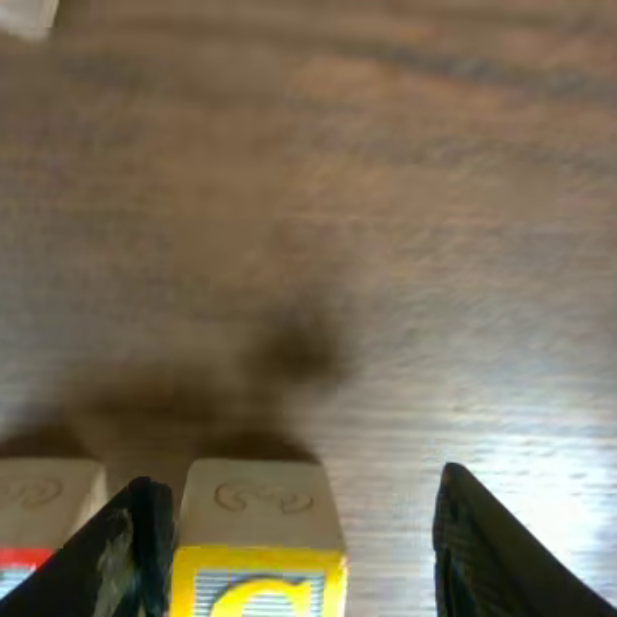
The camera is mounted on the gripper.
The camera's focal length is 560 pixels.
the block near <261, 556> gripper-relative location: left by 0.3 cm, down by 0.1 cm, back by 1.0 cm
